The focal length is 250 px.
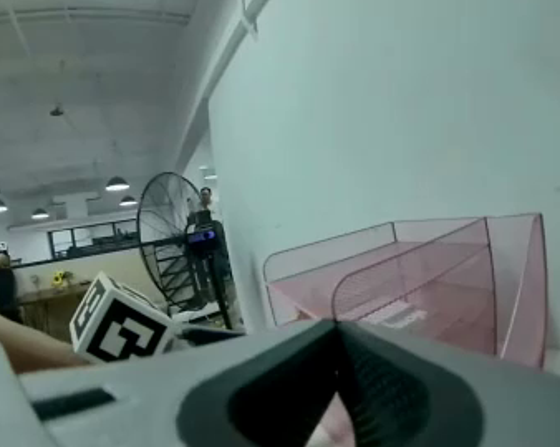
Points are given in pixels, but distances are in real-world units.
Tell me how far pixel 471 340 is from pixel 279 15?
1269mm

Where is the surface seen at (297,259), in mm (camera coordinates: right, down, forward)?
(29, 62, 440)

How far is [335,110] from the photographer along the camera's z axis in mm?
687

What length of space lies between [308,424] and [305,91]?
35.37 inches

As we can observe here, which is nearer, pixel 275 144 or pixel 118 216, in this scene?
pixel 275 144

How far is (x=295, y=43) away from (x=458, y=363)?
1039 mm

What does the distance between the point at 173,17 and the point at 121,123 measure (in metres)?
2.851

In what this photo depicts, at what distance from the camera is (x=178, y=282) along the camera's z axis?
380.4 cm

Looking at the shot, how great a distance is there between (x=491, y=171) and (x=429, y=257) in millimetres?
254

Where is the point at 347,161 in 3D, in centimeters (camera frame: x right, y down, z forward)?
(18.8, -17.9, 68.5)

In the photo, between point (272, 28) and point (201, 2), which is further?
point (201, 2)

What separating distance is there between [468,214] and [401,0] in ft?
1.737

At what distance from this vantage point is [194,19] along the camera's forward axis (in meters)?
2.105

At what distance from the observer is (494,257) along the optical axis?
31.1cm

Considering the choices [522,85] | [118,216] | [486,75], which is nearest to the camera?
[522,85]

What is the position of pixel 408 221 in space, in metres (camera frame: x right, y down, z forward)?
(0.273, -0.002, 0.489)

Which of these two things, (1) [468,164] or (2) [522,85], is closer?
(2) [522,85]

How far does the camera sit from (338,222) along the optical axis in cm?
77.2

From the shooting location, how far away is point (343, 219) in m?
0.746

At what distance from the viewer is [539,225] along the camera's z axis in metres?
0.224

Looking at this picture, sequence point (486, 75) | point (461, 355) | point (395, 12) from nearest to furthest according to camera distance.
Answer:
point (461, 355), point (486, 75), point (395, 12)

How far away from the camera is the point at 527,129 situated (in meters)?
0.265

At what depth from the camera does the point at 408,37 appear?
424 millimetres
